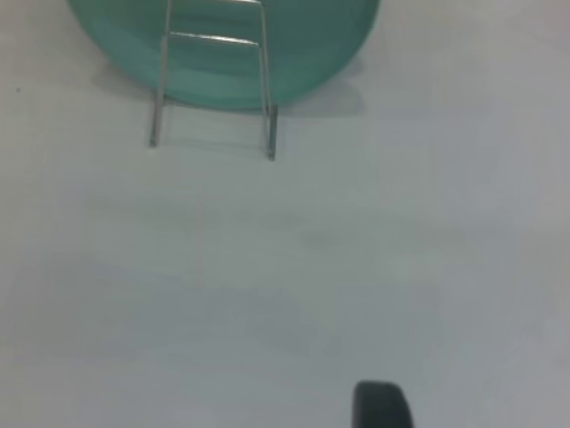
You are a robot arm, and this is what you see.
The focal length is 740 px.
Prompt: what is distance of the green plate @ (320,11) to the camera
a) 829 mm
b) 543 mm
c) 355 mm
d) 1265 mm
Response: b

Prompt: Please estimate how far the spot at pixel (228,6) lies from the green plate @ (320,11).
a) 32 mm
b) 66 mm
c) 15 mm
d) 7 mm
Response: b

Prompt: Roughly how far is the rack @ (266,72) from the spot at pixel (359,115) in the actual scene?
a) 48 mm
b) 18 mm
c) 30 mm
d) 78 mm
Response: d

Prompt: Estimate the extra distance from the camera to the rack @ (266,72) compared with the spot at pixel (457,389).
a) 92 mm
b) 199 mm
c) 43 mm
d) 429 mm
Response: a

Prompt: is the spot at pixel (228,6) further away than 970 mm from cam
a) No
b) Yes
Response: a

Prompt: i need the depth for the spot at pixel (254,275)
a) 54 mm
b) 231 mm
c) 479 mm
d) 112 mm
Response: c

